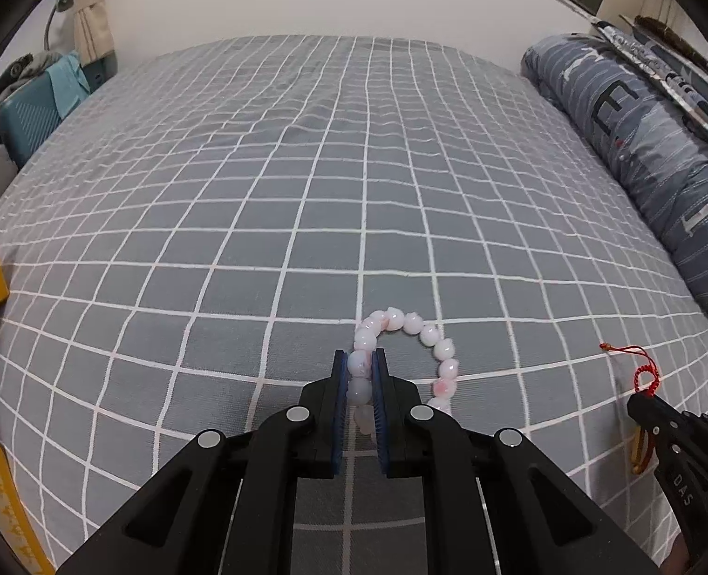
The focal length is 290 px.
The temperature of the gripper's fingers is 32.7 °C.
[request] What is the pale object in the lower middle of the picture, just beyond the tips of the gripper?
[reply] It is a bracelet of white and pinkish beads.
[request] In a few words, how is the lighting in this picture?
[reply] Soft, fairly even indoor light
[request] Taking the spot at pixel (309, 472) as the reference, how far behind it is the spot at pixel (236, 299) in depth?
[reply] 10.4 centimeters
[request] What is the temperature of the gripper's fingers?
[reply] The gripper's fingers are at 32.7 °C.
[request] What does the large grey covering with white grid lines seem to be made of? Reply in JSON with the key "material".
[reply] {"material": "fabric"}
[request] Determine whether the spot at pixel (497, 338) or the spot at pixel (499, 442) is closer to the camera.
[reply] the spot at pixel (499, 442)
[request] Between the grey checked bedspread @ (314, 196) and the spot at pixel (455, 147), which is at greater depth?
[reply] the spot at pixel (455, 147)
